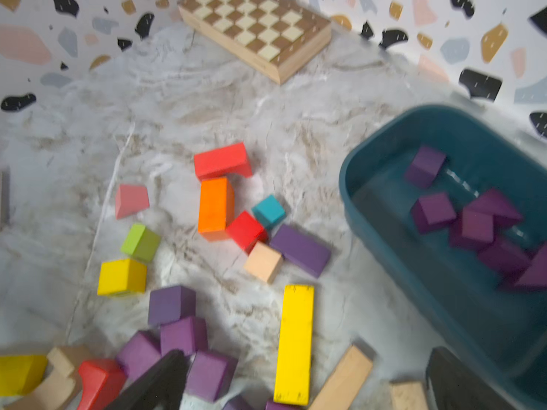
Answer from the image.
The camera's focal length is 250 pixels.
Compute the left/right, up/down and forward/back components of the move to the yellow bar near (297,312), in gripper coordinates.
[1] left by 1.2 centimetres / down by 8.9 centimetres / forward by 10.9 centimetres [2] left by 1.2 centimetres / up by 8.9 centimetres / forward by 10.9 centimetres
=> 1
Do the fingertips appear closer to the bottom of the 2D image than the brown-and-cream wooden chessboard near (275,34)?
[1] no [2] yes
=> 2
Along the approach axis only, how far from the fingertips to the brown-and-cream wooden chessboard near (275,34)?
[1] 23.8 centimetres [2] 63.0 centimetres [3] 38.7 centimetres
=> 3
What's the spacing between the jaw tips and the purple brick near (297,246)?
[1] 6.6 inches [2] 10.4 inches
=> 1
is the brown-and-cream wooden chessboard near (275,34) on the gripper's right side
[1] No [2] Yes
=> 1
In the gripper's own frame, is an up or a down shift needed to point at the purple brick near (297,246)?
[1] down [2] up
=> 1
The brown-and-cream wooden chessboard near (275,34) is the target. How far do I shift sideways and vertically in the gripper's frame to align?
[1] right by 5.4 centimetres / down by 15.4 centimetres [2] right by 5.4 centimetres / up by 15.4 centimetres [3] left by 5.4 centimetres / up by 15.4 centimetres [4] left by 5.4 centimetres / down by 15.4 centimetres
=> 3
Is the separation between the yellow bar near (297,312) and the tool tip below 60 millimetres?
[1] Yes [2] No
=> 2
